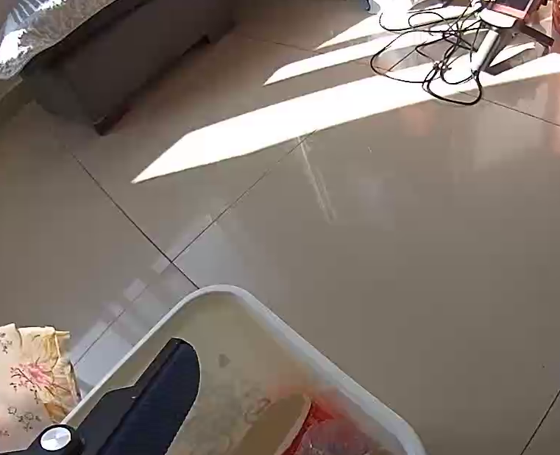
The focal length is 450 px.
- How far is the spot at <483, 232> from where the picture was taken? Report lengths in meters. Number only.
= 0.583
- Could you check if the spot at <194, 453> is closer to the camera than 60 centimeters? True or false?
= true
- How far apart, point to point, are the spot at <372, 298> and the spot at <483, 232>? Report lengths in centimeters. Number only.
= 18.1
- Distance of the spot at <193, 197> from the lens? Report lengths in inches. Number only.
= 33.0
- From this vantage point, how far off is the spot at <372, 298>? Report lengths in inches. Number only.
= 22.9
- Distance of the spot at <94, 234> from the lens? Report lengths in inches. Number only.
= 34.5
